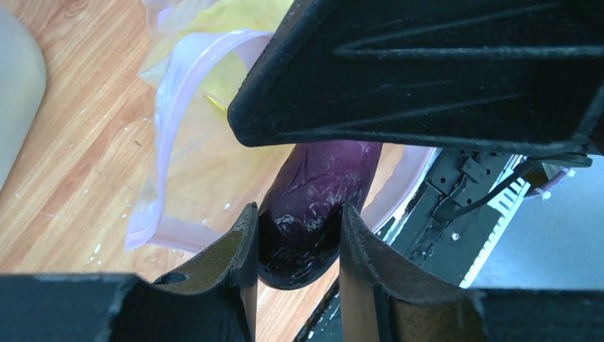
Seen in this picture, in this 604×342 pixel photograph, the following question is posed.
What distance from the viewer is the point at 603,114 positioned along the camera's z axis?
2.54 inches

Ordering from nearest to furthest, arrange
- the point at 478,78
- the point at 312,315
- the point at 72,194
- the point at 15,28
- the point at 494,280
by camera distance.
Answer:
the point at 478,78
the point at 15,28
the point at 72,194
the point at 312,315
the point at 494,280

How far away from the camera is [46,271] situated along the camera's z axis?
313 millimetres

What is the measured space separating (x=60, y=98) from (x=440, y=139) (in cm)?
35.0

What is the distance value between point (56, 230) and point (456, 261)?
410 mm

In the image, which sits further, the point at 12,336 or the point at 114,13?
the point at 114,13

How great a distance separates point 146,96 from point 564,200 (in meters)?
0.486

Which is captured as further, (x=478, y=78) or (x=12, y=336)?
(x=478, y=78)

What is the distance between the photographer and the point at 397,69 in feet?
0.242

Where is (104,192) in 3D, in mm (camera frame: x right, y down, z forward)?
(-186, 20, 321)

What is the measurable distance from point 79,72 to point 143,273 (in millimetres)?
198

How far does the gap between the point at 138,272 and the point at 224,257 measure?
0.936ft

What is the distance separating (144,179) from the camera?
0.326 m

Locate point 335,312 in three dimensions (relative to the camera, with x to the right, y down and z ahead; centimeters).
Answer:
(3.6, 15.1, 36.2)

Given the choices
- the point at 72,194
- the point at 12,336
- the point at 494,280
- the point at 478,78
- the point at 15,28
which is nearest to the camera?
the point at 12,336

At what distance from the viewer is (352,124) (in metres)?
0.086

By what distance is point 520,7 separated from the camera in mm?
64

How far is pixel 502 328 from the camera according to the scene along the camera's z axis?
0.031 metres

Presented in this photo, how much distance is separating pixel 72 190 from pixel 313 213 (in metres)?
0.284

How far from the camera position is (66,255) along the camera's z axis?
1.036ft

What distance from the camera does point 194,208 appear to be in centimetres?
33.5

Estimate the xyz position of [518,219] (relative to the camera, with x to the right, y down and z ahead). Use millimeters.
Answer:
(256, 57, 396)
